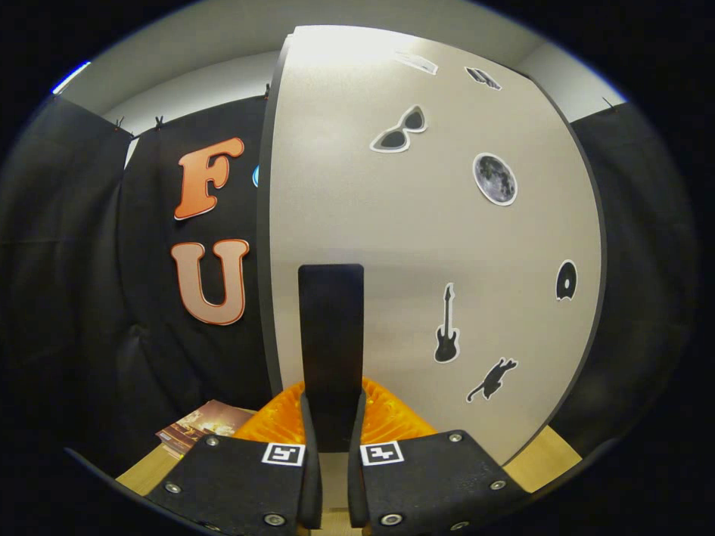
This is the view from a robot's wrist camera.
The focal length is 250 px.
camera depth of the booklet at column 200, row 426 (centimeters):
38.4
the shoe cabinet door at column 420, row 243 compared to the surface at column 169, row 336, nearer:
shoe cabinet door at column 420, row 243
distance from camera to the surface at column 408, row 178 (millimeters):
154
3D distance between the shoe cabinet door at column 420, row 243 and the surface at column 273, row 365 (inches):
5.2
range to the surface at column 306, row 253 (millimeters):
148
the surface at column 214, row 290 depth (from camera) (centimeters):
69.0
